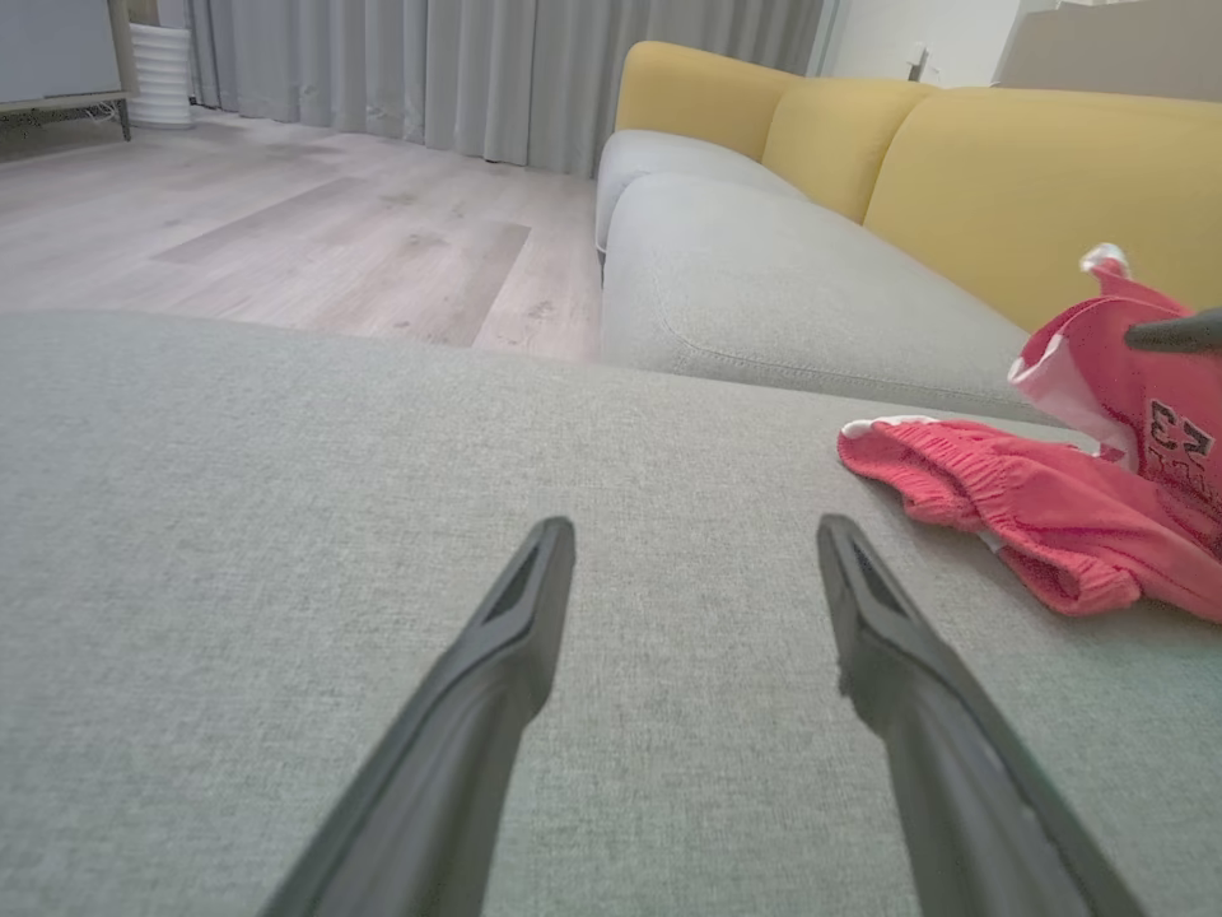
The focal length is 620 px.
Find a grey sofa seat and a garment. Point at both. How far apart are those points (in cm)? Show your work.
Grey sofa seat: at (761, 294), depth: about 67.9 cm
Garment: at (1016, 485), depth: about 25.6 cm
Difference in the image plane: about 21.8 cm
Depth difference = 67.9 - 25.6 = 42.3 cm
Total distance = sqrt(difference in the image plane^2 + depth difference^2) = sqrt(21.8^2 + 42.3^2) = 47.6 cm
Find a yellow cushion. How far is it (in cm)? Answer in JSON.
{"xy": [835, 122], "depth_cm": 181.7}
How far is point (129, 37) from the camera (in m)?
2.052
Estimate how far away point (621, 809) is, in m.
0.154
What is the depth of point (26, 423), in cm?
23.4
